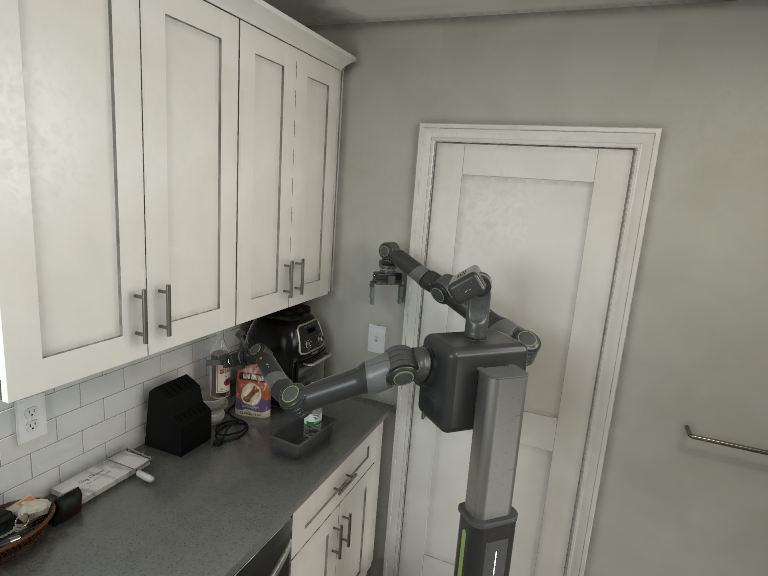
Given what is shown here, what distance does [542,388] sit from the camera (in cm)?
193.7

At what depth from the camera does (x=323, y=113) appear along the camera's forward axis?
1934 millimetres

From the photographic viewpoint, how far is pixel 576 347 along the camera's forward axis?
185.6 cm

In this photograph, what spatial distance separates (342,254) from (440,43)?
0.92 metres

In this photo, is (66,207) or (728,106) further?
(728,106)

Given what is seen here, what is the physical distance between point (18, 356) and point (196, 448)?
0.86 meters

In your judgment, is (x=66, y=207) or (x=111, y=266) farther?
(x=111, y=266)

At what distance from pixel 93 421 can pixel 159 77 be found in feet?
3.42

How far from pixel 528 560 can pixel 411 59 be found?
2089 mm

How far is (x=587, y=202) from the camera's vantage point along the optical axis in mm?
1771

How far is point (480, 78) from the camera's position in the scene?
1835 mm

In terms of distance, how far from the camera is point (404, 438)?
7.175 ft

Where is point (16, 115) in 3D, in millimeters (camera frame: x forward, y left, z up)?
(922, 683, 321)

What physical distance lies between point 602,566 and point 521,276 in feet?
3.88

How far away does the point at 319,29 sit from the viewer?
2.05 meters

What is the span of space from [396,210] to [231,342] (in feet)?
2.92

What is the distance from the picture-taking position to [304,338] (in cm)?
204.4

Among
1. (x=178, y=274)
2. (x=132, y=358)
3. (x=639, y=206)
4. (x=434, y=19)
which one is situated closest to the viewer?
(x=132, y=358)

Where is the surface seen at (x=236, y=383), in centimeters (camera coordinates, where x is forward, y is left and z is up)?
(200.0, 59.5, -38.5)

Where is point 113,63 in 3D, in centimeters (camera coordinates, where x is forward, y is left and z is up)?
(108.6, 59.2, 49.2)

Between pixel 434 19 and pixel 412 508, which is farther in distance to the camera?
pixel 412 508

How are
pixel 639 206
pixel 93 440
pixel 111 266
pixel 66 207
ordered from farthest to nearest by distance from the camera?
pixel 639 206 > pixel 93 440 > pixel 111 266 > pixel 66 207

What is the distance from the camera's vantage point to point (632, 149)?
1715 millimetres
